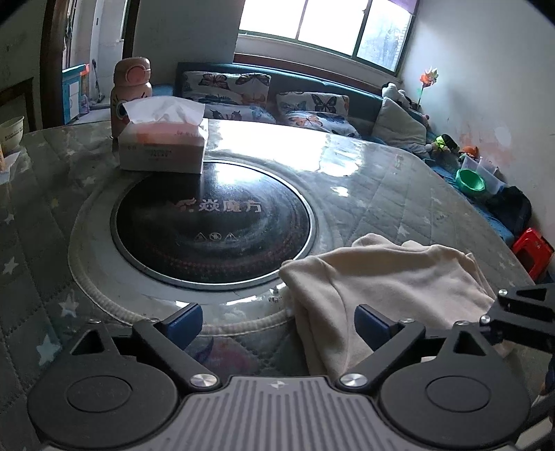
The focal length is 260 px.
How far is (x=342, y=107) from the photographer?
1810 millimetres

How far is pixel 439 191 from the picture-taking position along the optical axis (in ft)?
1.685

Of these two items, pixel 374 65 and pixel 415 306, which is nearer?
pixel 415 306

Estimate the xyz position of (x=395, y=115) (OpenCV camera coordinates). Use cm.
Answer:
(104.3, -115.7, 193.2)

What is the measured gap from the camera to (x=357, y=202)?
365 millimetres

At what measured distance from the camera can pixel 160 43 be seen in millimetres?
1275

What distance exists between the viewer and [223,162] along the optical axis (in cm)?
38.0

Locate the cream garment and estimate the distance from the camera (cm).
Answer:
[389,281], 21.9 cm

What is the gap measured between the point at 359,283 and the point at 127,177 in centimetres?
31.8

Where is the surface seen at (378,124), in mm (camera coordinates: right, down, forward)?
(887, -1064, 1993)

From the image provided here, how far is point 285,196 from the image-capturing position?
0.343m

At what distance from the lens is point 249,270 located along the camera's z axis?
23.4 centimetres

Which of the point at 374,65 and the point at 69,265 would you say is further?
the point at 374,65

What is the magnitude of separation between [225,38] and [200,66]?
0.308m

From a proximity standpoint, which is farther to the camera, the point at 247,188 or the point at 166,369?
the point at 247,188

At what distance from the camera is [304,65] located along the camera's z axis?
1.940 meters

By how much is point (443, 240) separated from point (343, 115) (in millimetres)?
1819

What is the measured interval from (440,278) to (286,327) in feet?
0.598
